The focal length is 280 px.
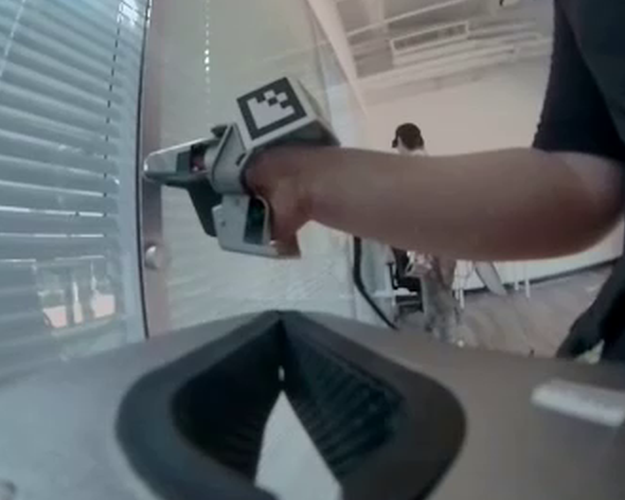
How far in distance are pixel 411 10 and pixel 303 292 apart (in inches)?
128.96

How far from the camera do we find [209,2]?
1.332 ft

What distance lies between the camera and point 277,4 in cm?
76.3

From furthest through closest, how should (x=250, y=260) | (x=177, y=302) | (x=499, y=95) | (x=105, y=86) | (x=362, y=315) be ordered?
(x=499, y=95)
(x=362, y=315)
(x=250, y=260)
(x=177, y=302)
(x=105, y=86)

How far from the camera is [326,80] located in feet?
4.33

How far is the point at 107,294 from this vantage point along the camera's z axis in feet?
0.87

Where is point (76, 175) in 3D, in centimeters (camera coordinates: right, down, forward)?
(-23.8, -6.4, 22.5)

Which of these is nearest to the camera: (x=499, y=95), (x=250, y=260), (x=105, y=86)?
(x=105, y=86)

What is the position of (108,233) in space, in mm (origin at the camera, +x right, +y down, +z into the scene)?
(-217, -7, 265)

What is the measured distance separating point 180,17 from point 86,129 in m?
0.29

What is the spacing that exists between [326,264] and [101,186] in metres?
0.80

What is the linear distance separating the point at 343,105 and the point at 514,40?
2.39 m

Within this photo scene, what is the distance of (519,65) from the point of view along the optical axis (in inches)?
109.12

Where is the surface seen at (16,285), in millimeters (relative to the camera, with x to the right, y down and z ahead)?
(-248, 49, 176)

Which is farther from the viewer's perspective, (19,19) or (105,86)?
(105,86)

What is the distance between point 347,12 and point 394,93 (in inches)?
46.19

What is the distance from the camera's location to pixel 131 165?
11.25 inches

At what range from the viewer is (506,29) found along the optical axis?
2259 millimetres

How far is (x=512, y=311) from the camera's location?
249.4cm

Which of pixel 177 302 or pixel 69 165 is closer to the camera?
pixel 69 165

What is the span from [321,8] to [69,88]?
1.98 m

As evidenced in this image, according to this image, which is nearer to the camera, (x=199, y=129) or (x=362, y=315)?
(x=199, y=129)

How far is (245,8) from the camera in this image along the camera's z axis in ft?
1.79
